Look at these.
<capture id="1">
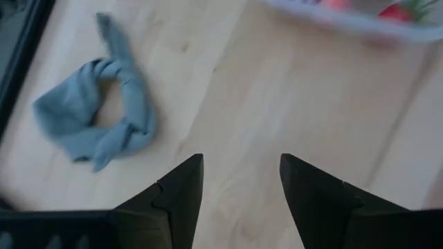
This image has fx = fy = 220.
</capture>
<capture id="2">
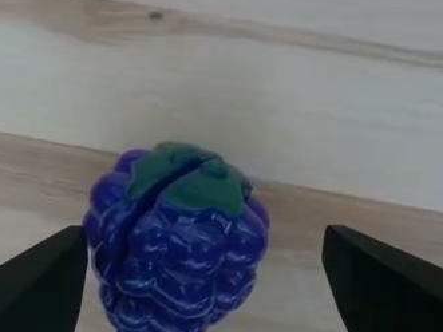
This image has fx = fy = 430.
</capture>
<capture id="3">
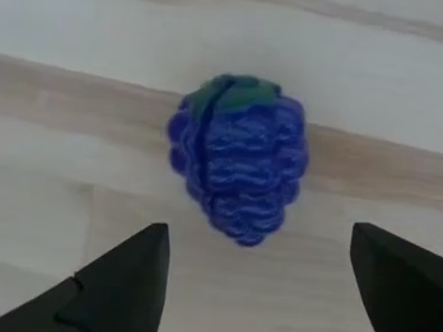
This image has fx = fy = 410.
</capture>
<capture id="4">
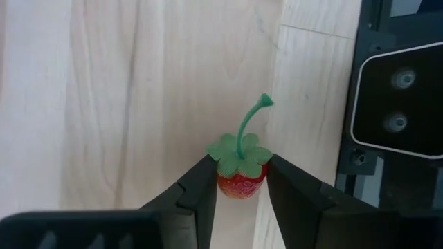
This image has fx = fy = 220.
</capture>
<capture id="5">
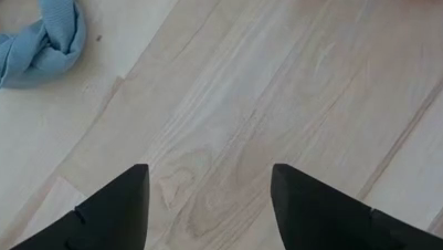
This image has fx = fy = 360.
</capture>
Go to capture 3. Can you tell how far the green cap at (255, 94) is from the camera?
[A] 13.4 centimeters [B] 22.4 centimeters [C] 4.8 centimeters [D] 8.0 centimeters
A

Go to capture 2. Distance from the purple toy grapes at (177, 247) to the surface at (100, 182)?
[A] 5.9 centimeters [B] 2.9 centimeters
B

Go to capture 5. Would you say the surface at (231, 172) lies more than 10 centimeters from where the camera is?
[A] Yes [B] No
A

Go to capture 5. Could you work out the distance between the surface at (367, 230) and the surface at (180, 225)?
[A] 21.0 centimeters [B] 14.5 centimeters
A

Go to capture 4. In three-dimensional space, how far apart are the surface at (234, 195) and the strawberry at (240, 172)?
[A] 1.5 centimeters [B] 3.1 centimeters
A

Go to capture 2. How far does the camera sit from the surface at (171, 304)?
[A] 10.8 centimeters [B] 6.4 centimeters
A

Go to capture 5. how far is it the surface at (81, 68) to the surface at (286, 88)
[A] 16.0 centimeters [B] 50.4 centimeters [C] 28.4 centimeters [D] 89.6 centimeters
A

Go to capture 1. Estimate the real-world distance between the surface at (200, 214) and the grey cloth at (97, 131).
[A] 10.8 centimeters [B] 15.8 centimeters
B

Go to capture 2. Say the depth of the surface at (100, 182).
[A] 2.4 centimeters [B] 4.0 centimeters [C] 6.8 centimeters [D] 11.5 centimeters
D

